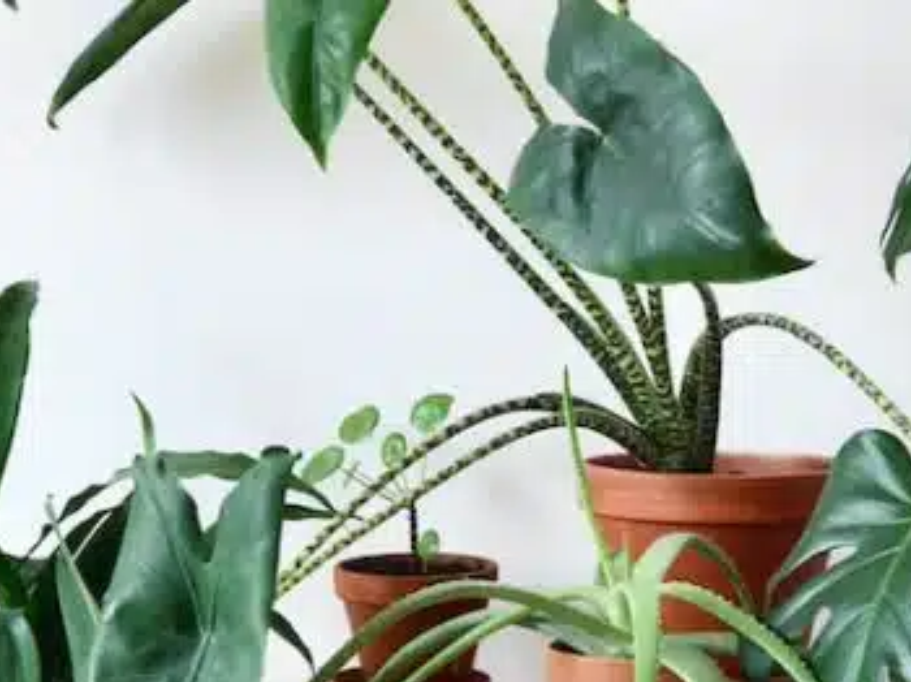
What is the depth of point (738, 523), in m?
1.53
